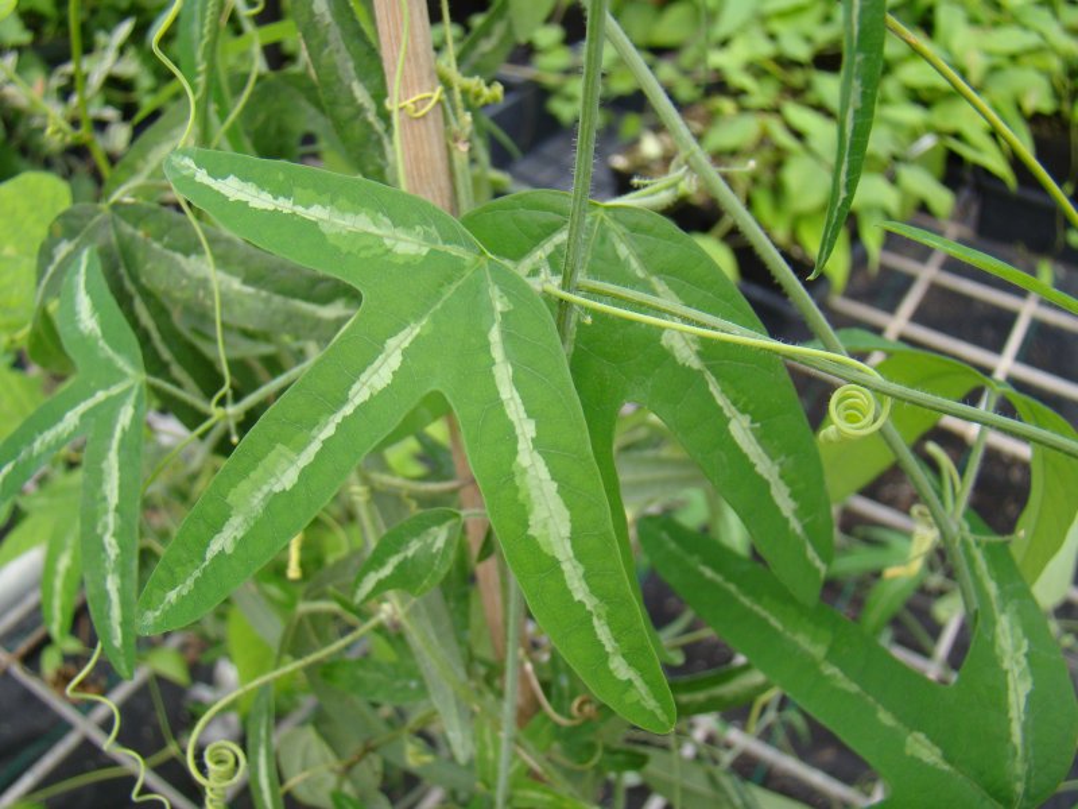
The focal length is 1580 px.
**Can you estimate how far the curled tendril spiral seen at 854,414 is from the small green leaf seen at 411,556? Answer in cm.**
Best guess: 8.8 cm.

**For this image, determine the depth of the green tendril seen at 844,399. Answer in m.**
About 0.253 m from the camera.

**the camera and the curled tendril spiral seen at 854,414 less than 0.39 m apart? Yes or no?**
Yes.

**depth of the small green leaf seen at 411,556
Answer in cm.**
It's 29.8 cm away.

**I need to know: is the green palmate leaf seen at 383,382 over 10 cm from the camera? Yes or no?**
Yes.

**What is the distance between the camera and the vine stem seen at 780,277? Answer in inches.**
It's roughly 10.5 in from the lens.

